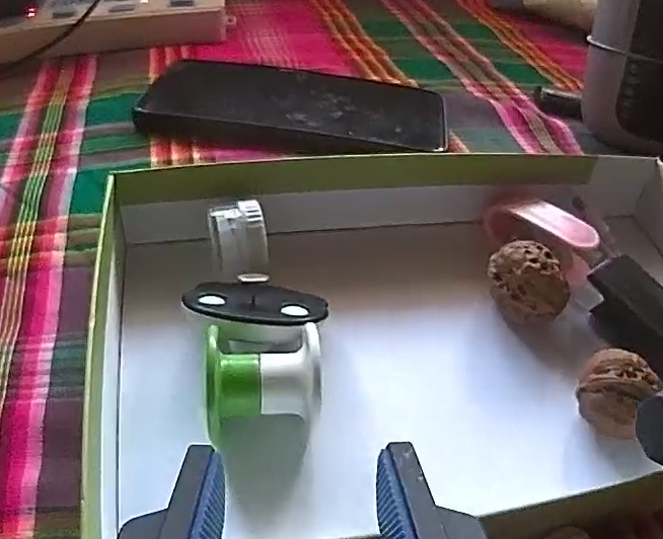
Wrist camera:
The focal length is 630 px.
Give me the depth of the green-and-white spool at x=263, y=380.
167 millimetres

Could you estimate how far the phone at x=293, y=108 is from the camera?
319 millimetres

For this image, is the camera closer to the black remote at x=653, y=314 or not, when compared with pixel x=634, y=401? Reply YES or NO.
NO

